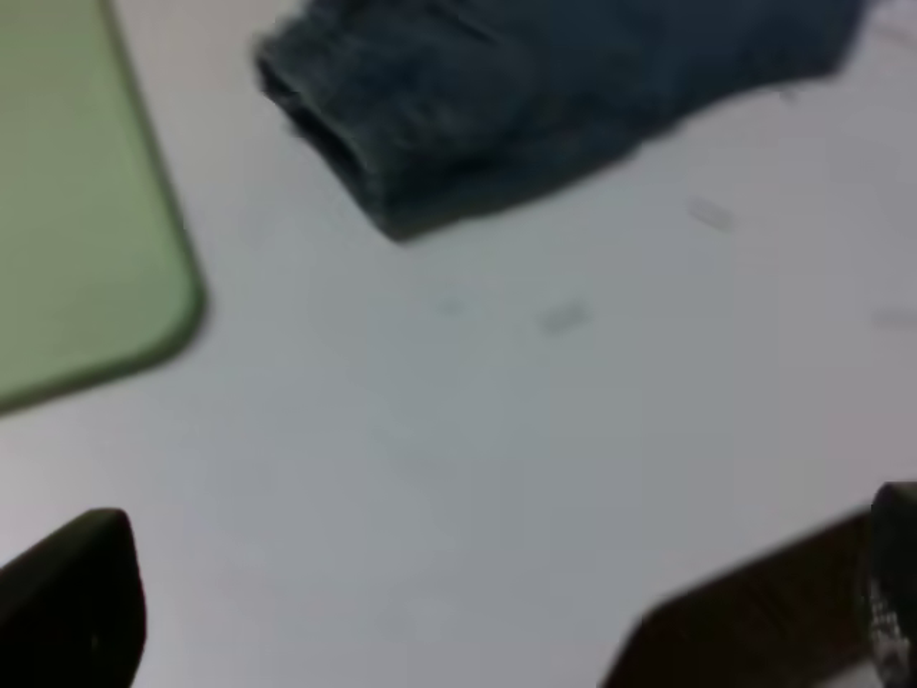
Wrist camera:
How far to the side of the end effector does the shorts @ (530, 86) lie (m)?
0.032 metres to the right
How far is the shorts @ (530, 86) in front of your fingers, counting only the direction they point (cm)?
36.1 centimetres
